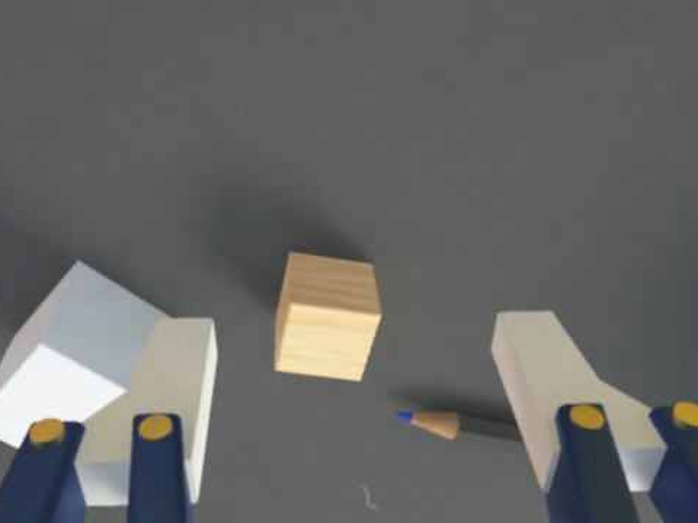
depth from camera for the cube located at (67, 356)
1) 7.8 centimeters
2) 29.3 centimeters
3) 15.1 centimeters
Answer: 3)
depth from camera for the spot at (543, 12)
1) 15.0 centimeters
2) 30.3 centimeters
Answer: 1)
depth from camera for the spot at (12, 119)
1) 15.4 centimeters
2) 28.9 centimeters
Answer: 1)
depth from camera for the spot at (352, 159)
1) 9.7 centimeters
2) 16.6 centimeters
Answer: 2)
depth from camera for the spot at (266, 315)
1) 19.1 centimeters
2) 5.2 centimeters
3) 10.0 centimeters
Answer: 1)
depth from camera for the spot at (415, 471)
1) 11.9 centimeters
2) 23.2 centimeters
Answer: 2)
